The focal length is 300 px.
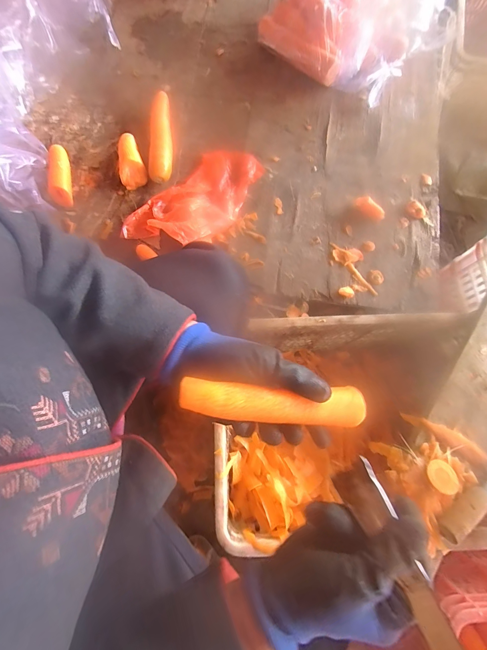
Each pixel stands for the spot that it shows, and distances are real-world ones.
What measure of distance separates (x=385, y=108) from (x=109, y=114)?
562 millimetres

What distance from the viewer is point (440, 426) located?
1.468 ft

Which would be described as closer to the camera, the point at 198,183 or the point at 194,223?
the point at 194,223

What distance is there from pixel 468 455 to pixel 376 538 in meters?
0.308

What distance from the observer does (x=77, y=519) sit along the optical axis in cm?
20.6

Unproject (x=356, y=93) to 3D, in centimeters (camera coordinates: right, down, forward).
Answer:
(23.1, -47.2, 60.2)

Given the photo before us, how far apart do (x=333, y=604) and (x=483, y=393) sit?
405 millimetres

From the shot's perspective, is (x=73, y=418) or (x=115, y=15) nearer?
(x=73, y=418)

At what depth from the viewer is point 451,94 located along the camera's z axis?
0.758 metres

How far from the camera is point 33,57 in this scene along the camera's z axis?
0.582 meters

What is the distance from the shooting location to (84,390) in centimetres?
25.5

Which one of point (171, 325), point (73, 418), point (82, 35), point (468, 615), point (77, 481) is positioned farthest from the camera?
point (82, 35)

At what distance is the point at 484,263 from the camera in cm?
57.6

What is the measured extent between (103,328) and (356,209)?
0.489m

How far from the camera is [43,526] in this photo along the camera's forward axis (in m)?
0.184

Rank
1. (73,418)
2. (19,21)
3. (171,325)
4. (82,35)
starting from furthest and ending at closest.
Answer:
(82,35) > (19,21) > (171,325) > (73,418)

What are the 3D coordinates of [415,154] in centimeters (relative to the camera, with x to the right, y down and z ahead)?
(34.1, -33.9, 58.6)

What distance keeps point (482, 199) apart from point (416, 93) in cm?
38.3

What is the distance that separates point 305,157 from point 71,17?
0.555 m

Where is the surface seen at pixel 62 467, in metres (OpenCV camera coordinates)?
(-0.121, 0.094, 0.196)

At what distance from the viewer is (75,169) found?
22.45 inches

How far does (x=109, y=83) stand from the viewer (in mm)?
624

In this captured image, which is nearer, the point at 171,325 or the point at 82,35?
the point at 171,325
